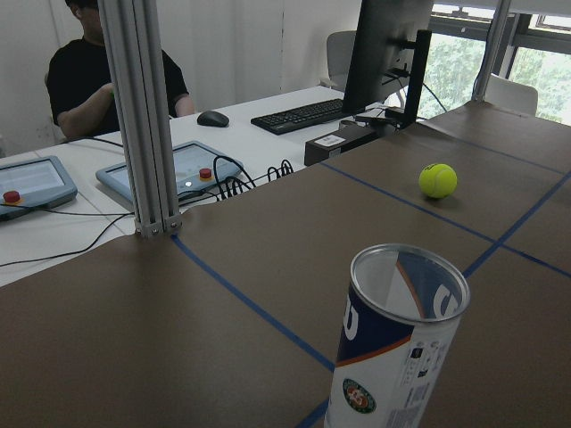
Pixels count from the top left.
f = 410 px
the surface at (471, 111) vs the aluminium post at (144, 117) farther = the surface at (471, 111)
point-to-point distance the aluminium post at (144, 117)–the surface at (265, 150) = 75.1 centimetres
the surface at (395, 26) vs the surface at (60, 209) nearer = the surface at (60, 209)
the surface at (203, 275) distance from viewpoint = 64.5 centimetres
